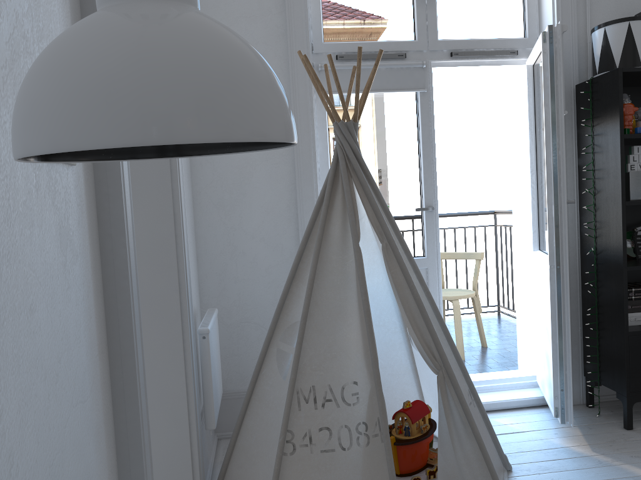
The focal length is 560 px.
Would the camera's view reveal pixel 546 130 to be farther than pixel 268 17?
No

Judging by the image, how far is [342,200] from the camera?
2.07 meters

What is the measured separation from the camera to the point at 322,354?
1.94m

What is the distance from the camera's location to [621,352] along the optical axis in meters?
2.61

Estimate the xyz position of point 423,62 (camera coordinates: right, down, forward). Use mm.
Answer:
(537, -950, 2897)

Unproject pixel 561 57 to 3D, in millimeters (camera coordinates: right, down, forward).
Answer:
(1048, -812, 2411)

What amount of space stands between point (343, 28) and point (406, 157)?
0.75 meters

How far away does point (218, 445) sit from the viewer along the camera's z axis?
268 centimetres

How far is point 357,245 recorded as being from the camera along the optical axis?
1.95 meters

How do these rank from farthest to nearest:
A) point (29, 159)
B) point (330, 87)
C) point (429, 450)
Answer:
1. point (429, 450)
2. point (330, 87)
3. point (29, 159)

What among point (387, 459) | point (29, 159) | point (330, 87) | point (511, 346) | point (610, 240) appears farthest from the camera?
point (511, 346)

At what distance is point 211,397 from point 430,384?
3.06 ft

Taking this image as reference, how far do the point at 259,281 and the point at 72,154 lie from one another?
232 cm

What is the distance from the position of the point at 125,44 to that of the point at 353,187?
6.11 ft

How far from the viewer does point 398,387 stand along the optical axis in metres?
2.56

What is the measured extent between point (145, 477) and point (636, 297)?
2466mm

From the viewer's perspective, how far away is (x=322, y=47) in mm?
2857

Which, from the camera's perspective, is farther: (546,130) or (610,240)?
(610,240)

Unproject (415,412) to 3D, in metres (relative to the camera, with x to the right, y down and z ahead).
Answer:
(0.40, 0.71, 2.34)

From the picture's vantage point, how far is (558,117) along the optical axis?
2.45 meters

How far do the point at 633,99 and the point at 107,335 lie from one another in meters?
2.87

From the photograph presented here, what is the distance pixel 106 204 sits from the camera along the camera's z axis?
1.06 meters
